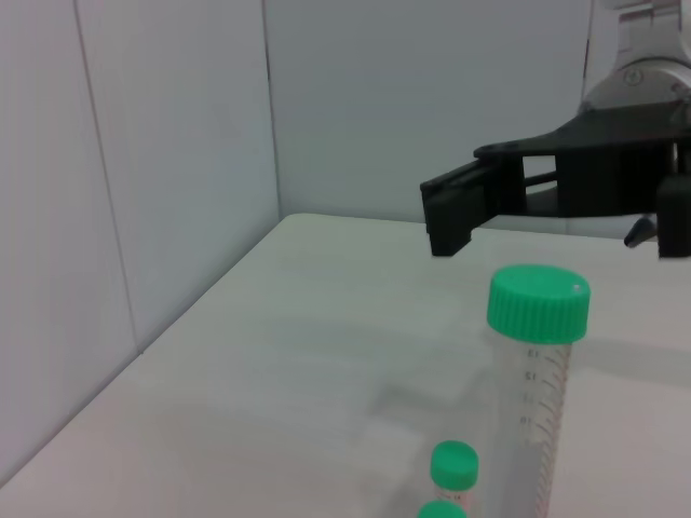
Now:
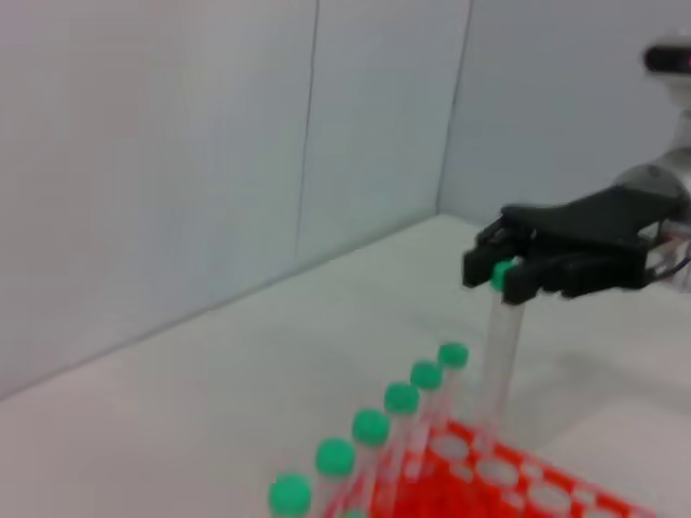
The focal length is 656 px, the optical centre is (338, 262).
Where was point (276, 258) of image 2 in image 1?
[108, 344]
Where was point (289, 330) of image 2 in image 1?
[160, 449]
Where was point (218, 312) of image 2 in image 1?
[44, 456]
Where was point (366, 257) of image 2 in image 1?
[224, 298]
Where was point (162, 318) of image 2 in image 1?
out of view
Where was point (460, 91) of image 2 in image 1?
[273, 67]
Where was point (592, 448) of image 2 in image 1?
[603, 483]
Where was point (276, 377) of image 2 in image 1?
out of view
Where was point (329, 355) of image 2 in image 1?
[231, 470]
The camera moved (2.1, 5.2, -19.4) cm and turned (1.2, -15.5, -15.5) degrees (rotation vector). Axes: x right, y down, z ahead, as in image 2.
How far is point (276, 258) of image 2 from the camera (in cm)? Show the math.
Match in image 1: (108, 344)
Lens distortion: small
Without the rotation = (108, 344) rotated by (-1.2, 15.5, 15.5) degrees = (278, 315)
Disparity in y = 315 − 258 = 57 px
Pixels from centre = 315 − 262 = 53 px
Depth = (focal length × move down − pixels from centre × move ahead) / disparity = (656 × 5.2 − 53 × (-19.4)) / 57 = (3411.2 − (-1028.2)) / 57 = 4439.4 / 57 = 77.9 cm
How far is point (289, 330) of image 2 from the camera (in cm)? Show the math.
Match in image 1: (160, 449)
Lens distortion: small
Without the rotation = (160, 449) rotated by (-1.2, 15.5, 15.5) degrees = (296, 426)
Disparity in y = 426 − 330 = 96 px
Pixels from centre = 426 − 262 = 164 px
Depth = (focal length × move down − pixels from centre × move ahead) / disparity = (656 × 5.2 − 164 × (-19.4)) / 96 = (3411.2 − (-3181.6)) / 96 = 6592.8 / 96 = 68.7 cm
